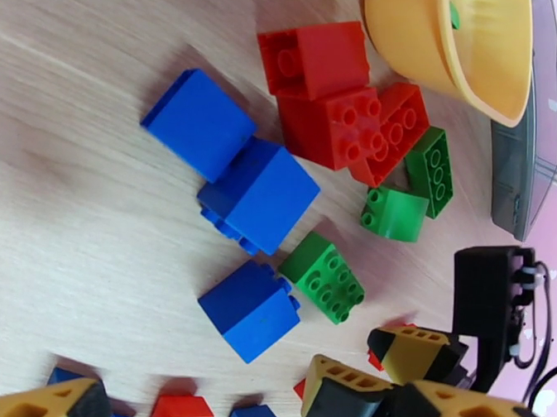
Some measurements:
Input: If this photo were flipped horizontally, left to right, would the green brick at [314, 266] be on the right or left side of the glossy blue plastic brick at [195, 118]?
Output: left
Input: If this scene were split into depth-ordered layers for compositing, would the layer for the glossy blue plastic brick at [195, 118] sit below the layer for the green brick at [314, 266]?
Output: no
Input: Starting at the camera, which would the arm touch after the shorter straight move, the glossy blue plastic brick at [195, 118] or the green brick at [314, 266]?
Output: the glossy blue plastic brick
Input: If I'm looking into the lens and want the green brick at [314, 266] moved next to the glossy blue plastic brick at [195, 118], do I move it to my right or left?
Output: right
